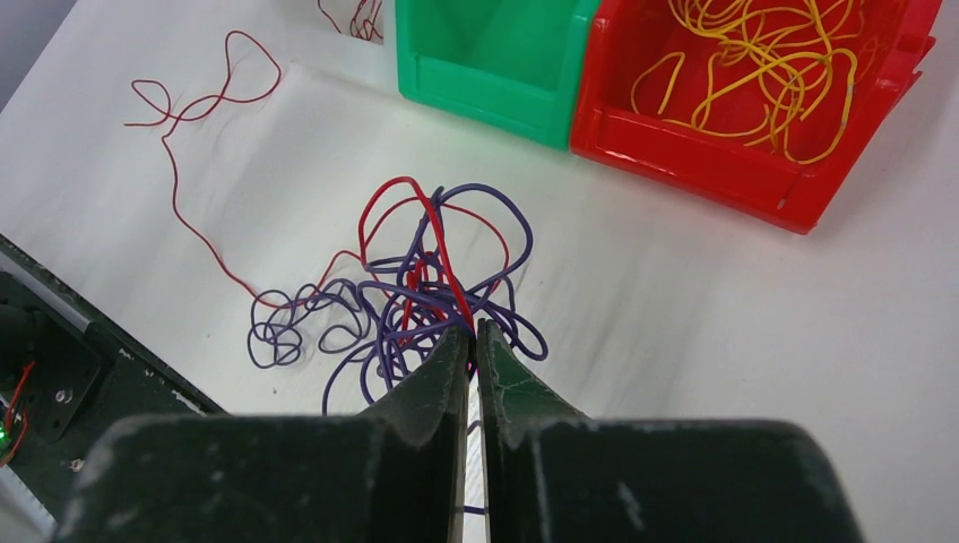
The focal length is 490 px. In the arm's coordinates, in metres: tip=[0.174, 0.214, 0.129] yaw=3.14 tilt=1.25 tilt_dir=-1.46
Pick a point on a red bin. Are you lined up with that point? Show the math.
Red bin: pixel (780, 189)
Where the gripper would land if lowered straight down: (552, 376)
Error right in the image ≈ 0.112 m
Error up in the image ≈ 0.070 m
Image right, in the arm's axes = (cos(yaw), sin(yaw)) = (cos(3.14), sin(3.14)) = (-1.000, 0.002)
Image up, in the arm's axes = (-sin(yaw), cos(yaw)) = (-0.002, -1.000)
Move = error right × image right + error up × image up = 0.112 × (-1.000, 0.002) + 0.070 × (-0.002, -1.000) = (-0.112, -0.070) m
New position = tip + move = (0.174, 0.214) + (-0.112, -0.070) = (0.062, 0.144) m
Length of the move = √((-0.112)² + (-0.070)²) = 0.132 m
Lined up (within 0.02 m)? 0.132 ≥ 0.02, so no
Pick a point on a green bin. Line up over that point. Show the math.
Green bin: pixel (491, 53)
Where the gripper would land if lowered straight down: (552, 376)
Error right in the image ≈ -0.028 m
Error up in the image ≈ 0.217 m
Image right, in the arm's axes = (cos(yaw), sin(yaw)) = (cos(3.14), sin(3.14)) = (-1.000, 0.002)
Image up, in the arm's axes = (-sin(yaw), cos(yaw)) = (-0.002, -1.000)
Move = error right × image right + error up × image up = -0.028 × (-1.000, 0.002) + 0.217 × (-0.002, -1.000) = (0.028, -0.217) m
New position = tip + move = (0.174, 0.214) + (0.028, -0.217) = (0.202, -0.003) m
Length of the move = √(0.028² + (-0.217)²) = 0.219 m
Lined up before the move (within 0.02 m)? 0.219 ≥ 0.02, so no
